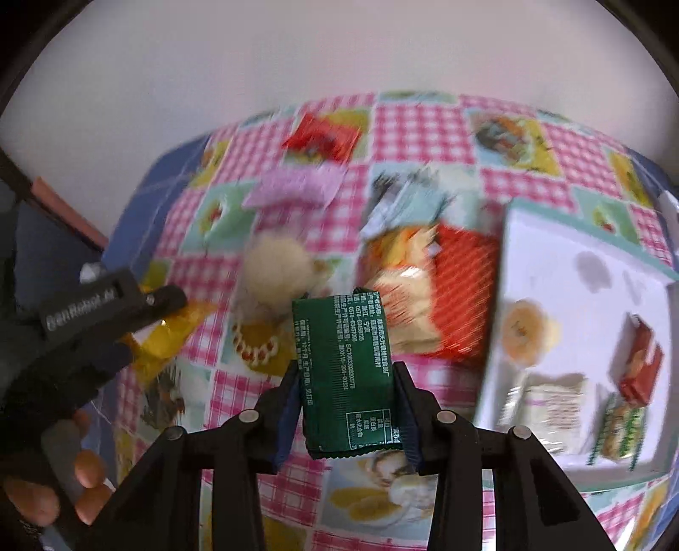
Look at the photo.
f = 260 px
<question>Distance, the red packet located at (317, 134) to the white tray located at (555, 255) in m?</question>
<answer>Somewhere around 0.264m.</answer>
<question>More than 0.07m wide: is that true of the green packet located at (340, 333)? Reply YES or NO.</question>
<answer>NO.</answer>
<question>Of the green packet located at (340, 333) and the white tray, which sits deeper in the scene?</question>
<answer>The white tray is deeper.</answer>
